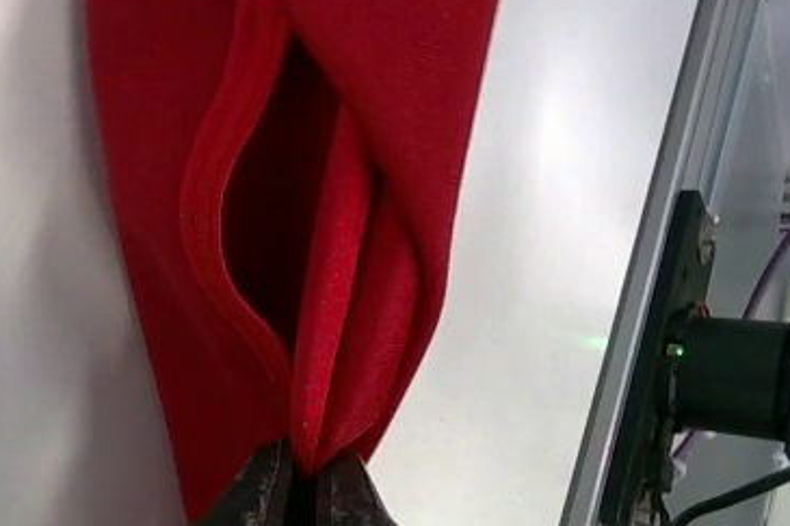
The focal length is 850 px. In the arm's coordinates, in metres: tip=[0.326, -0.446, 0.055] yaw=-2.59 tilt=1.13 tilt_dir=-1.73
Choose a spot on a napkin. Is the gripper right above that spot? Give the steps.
Napkin: at (293, 50)
Where the gripper would land: (203, 439)
Offset right in the image ≈ -0.011 m (measured parallel to the ground, though from here the point appears right of the landing spot)
Offset up in the image ≈ 0.066 m
Image right, in the arm's axes = (cos(yaw), sin(yaw)) = (cos(-2.59), sin(-2.59)) = (-0.852, -0.524)
Image up, in the arm's axes = (-sin(yaw), cos(yaw)) = (0.524, -0.852)
Move = offset right · image right + offset up · image up = -0.011 · (-0.852, -0.524) + 0.066 · (0.524, -0.852) = (0.044, -0.050) m
Target = tip + move = (0.326, -0.446) + (0.044, -0.050) = (0.370, -0.496) m
Distance to move = √(0.044² + (-0.050)²) = 0.067 m
Lined up (within 0.02 m)? 0.067 ≥ 0.02, so no
